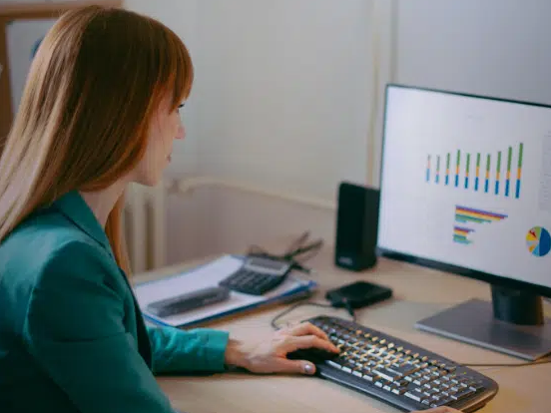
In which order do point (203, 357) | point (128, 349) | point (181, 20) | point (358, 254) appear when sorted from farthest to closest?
1. point (181, 20)
2. point (358, 254)
3. point (203, 357)
4. point (128, 349)

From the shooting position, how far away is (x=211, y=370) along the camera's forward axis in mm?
1600

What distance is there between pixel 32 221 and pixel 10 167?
0.28 ft

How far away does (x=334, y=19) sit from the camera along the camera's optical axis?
2.33 m

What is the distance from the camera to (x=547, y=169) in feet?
5.37

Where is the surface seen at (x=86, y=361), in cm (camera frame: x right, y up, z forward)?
(-22, -18, 116)

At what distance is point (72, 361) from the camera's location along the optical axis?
116 centimetres

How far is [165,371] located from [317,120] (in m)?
1.00

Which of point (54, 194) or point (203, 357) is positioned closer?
point (54, 194)

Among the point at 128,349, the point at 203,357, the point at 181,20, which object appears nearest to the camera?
the point at 128,349

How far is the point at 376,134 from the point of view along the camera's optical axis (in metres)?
2.30

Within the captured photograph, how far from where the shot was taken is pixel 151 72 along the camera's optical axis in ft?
4.18

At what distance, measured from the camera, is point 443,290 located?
6.53ft

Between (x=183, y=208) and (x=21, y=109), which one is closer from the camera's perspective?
(x=21, y=109)

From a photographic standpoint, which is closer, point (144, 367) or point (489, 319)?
point (144, 367)

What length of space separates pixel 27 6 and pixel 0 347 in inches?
48.1

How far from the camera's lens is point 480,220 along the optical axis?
1740 mm

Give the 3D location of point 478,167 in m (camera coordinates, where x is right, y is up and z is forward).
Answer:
(0.36, 0.07, 1.72)

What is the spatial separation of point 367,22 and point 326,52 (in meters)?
0.15

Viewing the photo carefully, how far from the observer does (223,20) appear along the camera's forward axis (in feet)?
8.48

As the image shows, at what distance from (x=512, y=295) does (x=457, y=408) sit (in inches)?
15.7

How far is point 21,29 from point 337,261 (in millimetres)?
882

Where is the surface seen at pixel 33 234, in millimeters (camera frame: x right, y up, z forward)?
(-305, -36, 1240)
